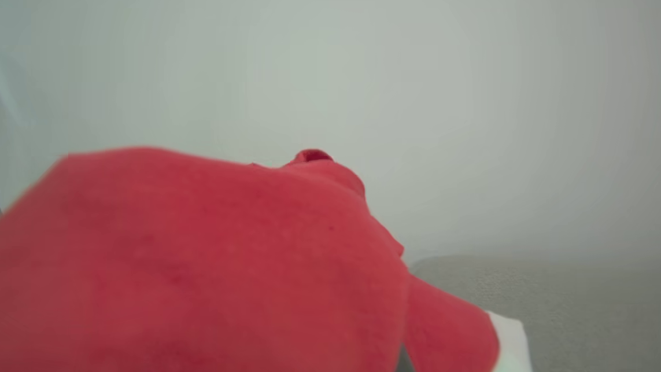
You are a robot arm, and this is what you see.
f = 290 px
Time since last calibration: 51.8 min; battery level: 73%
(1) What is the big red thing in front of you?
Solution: It looks like a piece of red fabric, possibly a garment.
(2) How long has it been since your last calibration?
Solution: 51.8 min
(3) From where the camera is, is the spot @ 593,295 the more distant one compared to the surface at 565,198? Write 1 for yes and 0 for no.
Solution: 0
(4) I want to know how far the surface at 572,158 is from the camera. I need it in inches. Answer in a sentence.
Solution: The estimated depth of the surface at 572,158 from the camera is 23 inches.
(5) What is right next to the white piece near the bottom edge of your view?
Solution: The white piece is right next to a part of the red material, at its end.
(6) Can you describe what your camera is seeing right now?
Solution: A large, crumpled red item that looks like cloth fills the lower left of my view, with a bit of white at its lower right. Behind it is a plain, pale grey-green background, and there is a speckled grey surface at the lower right.
